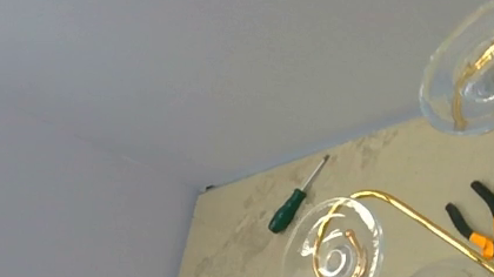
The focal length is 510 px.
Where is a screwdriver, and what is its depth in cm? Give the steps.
Position in the image: (285, 215)
Endpoints: (274, 231), (324, 155)
Size in pixels = sqrt((324 - 274)^2 + (231 - 155)^2) = 91 px
True size: about 15.6 cm
Distance = focal length * true size / size in pixels = 510 * 15.6 / 91 = 87.4 cm
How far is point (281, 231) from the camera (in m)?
0.887
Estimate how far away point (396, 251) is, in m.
0.664
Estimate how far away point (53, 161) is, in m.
1.065
